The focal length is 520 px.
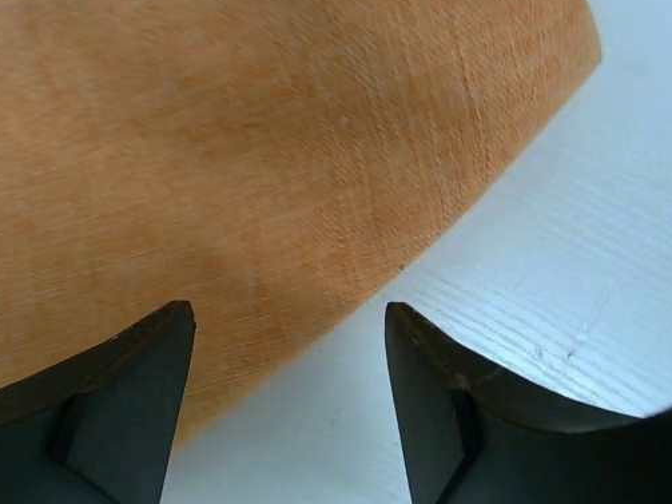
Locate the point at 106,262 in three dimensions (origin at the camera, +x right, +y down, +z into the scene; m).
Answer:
(-0.085, 0.004, 0.188)

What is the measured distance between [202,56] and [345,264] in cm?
8.5

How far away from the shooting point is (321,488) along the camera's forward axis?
193 mm

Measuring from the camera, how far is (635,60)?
0.22 meters

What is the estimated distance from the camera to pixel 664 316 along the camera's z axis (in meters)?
0.20

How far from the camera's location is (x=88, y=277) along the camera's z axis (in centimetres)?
18.7

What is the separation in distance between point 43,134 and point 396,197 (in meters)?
0.14

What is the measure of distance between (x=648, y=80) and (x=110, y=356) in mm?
225

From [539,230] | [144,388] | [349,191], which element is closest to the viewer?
[144,388]

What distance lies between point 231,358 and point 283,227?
2.00 inches

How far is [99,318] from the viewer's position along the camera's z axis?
0.19 meters

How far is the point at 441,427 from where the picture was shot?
0.09 meters

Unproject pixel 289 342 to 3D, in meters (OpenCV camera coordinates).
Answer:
(-0.017, 0.033, 0.189)

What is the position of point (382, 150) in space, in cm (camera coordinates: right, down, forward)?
(1.6, -3.5, 18.1)

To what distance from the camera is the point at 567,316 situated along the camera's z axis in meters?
0.20

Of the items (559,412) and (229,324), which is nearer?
(559,412)

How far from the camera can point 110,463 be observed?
0.09 m

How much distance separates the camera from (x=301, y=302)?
189mm

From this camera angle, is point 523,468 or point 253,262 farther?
point 253,262

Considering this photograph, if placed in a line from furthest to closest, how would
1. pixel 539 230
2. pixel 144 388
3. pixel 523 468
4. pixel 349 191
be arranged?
1. pixel 539 230
2. pixel 349 191
3. pixel 144 388
4. pixel 523 468

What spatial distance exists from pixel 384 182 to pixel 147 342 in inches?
4.14

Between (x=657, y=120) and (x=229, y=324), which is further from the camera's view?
(x=657, y=120)

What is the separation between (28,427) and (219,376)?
127mm
